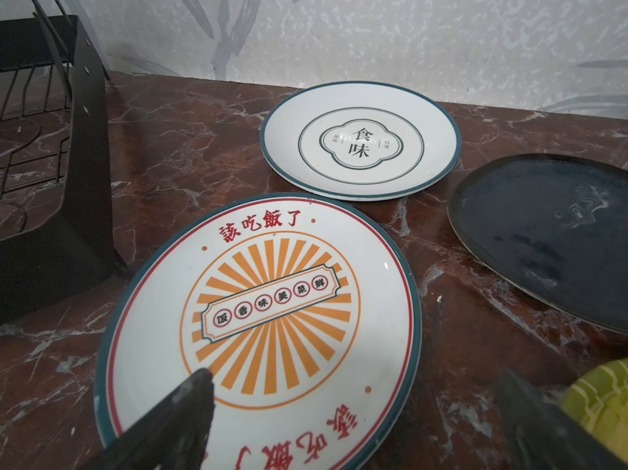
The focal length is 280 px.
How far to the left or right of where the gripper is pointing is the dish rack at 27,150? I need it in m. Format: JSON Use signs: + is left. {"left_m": 0.341}
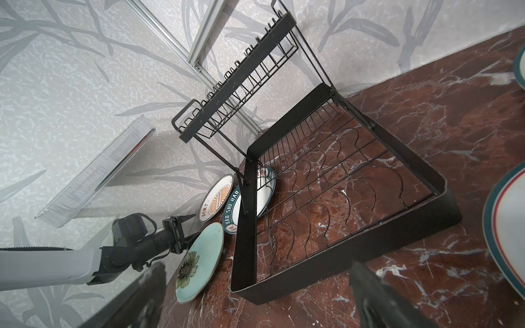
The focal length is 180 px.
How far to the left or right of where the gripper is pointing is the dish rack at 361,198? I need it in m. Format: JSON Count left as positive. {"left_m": -0.164}
